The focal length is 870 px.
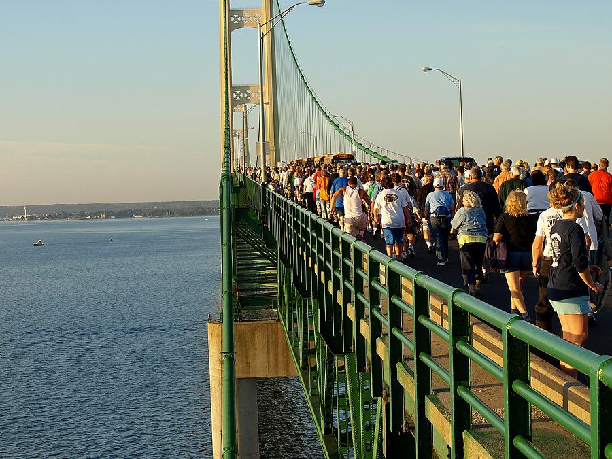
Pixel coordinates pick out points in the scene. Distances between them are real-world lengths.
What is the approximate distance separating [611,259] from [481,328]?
349 centimetres

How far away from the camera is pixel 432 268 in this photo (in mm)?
13891

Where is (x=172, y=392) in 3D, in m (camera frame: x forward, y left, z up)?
(42.88, 6.60, -8.07)

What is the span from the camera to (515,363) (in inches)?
112

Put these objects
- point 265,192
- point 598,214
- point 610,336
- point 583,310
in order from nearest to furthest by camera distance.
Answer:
point 583,310 → point 610,336 → point 598,214 → point 265,192

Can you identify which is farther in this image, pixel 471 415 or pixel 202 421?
pixel 202 421

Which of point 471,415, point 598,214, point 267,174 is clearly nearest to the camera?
point 471,415

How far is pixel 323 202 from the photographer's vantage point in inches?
814

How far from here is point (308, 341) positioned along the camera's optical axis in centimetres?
1035

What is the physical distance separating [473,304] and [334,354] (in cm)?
511

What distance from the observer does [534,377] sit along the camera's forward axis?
4.63 metres

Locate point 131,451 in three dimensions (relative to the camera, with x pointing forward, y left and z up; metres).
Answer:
(34.12, 6.86, -8.75)

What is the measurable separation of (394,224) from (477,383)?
8879mm

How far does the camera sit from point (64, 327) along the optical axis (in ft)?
205

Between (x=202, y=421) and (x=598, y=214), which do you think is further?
(x=202, y=421)

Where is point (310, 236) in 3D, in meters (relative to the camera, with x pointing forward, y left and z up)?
(10.73, -0.05, -0.08)

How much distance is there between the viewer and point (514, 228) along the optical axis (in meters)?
8.45

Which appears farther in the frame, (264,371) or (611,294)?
(264,371)

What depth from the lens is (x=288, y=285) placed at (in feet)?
46.1

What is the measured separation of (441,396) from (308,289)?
7278mm

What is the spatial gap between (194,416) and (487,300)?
3033cm

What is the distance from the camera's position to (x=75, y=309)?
240 feet

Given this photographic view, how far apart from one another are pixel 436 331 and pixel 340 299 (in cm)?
419
